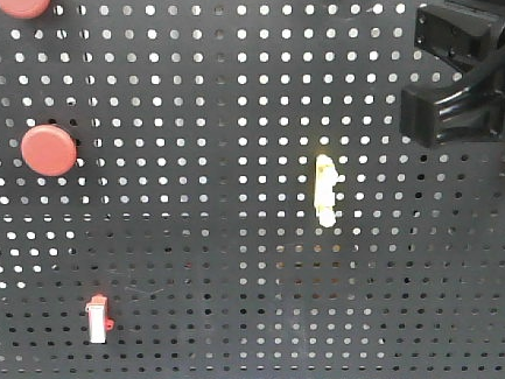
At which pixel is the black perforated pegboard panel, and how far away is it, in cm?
(140, 208), 46.4 cm
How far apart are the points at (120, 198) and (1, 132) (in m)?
0.101
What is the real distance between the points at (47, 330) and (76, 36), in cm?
25.8
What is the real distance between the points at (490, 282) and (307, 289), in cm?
16.1
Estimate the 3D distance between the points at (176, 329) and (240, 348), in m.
0.061
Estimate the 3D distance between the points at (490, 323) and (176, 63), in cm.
35.4
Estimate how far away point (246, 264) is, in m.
0.492
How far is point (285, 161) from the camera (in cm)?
45.0
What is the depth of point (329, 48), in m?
0.413
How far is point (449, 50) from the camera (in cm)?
28.0
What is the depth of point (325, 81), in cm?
42.2
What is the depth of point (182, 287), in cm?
50.0
